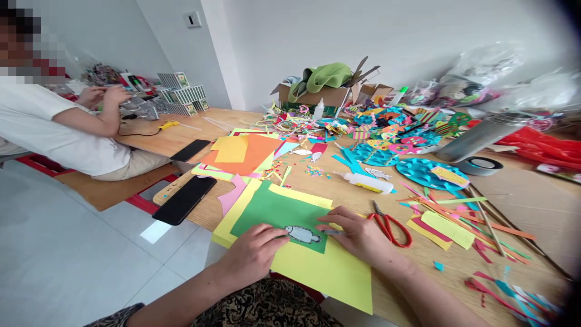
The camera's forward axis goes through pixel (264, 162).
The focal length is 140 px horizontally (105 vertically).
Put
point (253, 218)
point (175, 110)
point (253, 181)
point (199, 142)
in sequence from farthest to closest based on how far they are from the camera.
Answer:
point (175, 110), point (199, 142), point (253, 181), point (253, 218)

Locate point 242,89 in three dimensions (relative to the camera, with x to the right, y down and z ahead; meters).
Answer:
(-0.206, -0.891, 1.302)

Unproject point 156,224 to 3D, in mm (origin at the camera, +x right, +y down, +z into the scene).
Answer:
(-3457, 2605, 4521)

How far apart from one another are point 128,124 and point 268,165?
3.066ft

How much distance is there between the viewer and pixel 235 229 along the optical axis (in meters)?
0.311

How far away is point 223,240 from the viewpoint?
0.298 m

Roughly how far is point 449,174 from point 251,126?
69.2 centimetres

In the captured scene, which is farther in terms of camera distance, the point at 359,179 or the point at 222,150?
the point at 222,150

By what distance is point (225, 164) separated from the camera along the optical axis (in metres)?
0.475

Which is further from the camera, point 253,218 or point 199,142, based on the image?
point 199,142

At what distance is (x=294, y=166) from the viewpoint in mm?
456

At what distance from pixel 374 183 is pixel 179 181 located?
0.544 m

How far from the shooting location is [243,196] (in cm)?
37.5

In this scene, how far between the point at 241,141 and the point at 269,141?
0.369ft

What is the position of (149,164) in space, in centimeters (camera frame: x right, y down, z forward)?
(-63.7, 1.1, 78.0)

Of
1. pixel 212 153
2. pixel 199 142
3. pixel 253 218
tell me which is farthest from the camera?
pixel 199 142

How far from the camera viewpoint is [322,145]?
54.1 cm

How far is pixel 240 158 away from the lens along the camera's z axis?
0.493 metres

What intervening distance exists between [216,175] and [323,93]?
62.2 centimetres

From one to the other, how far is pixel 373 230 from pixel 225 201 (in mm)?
310

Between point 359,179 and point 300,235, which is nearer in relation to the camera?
point 300,235

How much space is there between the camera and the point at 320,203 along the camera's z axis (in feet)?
1.139

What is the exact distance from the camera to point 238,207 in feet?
1.158
